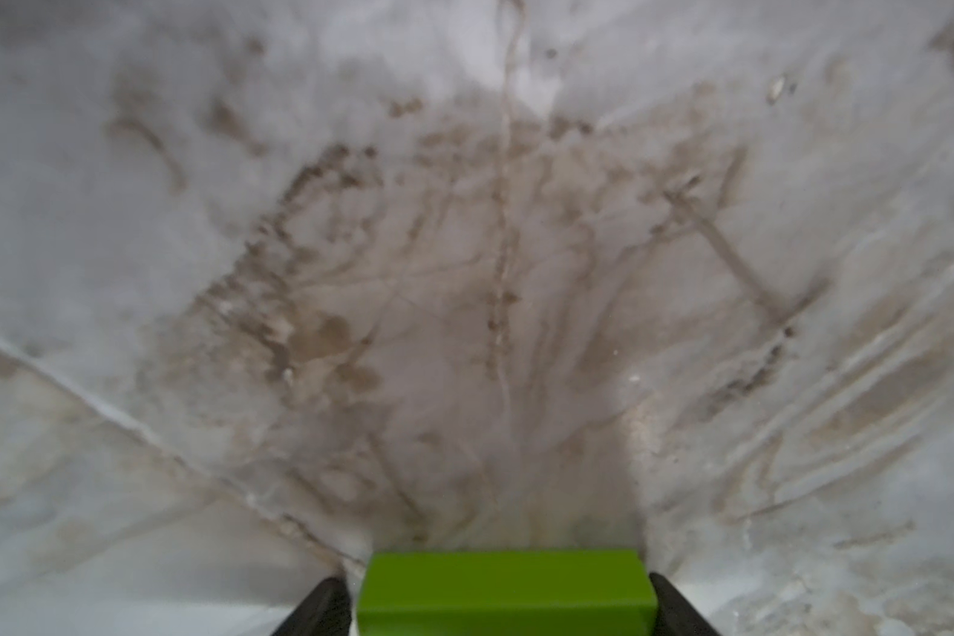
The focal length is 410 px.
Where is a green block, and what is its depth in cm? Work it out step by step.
Location: (507, 627)
Edge pixels: (359, 629), (653, 625)
Apparent size = sqrt((653 - 359)**2 + (629 - 625)**2) = 294 px
Physical size ~ 6.0 cm
Distance = focal length * physical size / apparent size = 410 * 6.0 / 294 = 8.4 cm
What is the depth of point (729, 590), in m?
0.101
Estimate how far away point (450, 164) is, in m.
0.064
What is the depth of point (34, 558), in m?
0.090
